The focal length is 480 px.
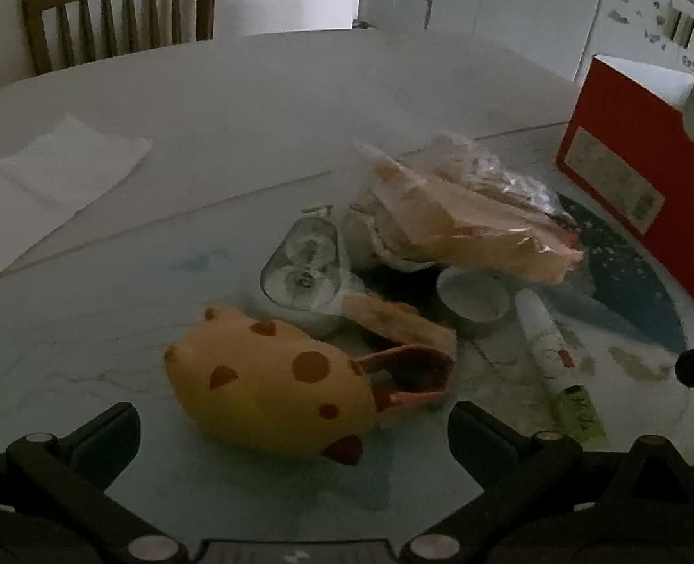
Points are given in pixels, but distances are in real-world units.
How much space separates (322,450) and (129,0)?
113.3 centimetres

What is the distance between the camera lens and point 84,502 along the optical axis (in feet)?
0.217

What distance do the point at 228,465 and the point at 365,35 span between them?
1.822 feet

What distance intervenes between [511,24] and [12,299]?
2.470 m

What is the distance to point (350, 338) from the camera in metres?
0.223

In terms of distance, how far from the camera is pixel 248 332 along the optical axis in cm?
16.3

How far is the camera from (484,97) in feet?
1.552

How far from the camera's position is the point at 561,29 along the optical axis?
1849mm

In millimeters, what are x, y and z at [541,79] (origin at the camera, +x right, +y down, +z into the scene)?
(269, -273, 574)

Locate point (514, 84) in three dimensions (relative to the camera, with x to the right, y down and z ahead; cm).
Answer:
(20.9, -23.9, 52.8)

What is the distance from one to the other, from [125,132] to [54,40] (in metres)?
0.833

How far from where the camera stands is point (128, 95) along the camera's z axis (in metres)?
0.368

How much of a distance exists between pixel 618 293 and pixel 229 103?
33.1 centimetres

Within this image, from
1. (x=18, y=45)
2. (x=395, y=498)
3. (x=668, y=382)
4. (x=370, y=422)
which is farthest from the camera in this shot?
(x=18, y=45)

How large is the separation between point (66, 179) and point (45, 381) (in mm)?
160

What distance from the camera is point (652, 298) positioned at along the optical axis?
287mm

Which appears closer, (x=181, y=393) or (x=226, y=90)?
(x=181, y=393)

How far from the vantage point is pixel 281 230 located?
0.888ft

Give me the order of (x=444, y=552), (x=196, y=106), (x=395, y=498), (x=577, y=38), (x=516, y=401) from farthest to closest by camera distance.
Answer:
(x=577, y=38)
(x=196, y=106)
(x=516, y=401)
(x=395, y=498)
(x=444, y=552)

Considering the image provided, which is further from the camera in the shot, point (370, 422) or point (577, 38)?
point (577, 38)

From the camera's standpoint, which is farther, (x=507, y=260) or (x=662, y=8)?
(x=662, y=8)

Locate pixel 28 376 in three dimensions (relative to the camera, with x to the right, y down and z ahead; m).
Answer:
(-0.142, 0.042, 0.178)

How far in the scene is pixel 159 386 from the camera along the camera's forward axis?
190 mm
